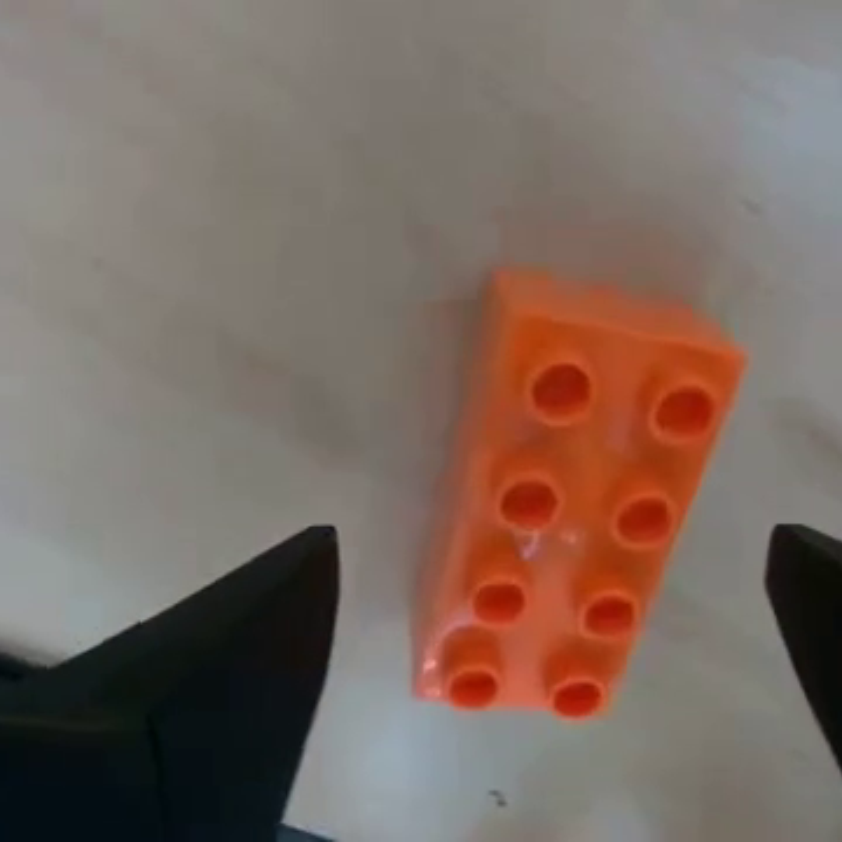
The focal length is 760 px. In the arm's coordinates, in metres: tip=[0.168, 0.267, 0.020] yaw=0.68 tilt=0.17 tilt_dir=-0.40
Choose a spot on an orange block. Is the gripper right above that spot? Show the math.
Orange block: pixel (576, 497)
Going straight down, the gripper lands at: (554, 550)
Offset right in the picture ≈ 0.001 m
Offset up in the picture ≈ 0.013 m
Picture right, in the arm's axes = (cos(yaw), sin(yaw)) = (cos(0.68), sin(0.68)) = (0.778, 0.629)
Picture up, in the arm's axes = (-sin(yaw), cos(yaw)) = (-0.629, 0.778)
Move = offset right × picture right + offset up × picture up = 0.001 × (0.778, 0.629) + 0.013 × (-0.629, 0.778) = (-0.007, 0.011) m
Target = tip + move = (0.168, 0.267) + (-0.007, 0.011) = (0.161, 0.278) m
Distance to move = √((-0.007)² + 0.011²) = 0.013 m
Lined up (within 0.02 m)? 0.013 < 0.02, so yes
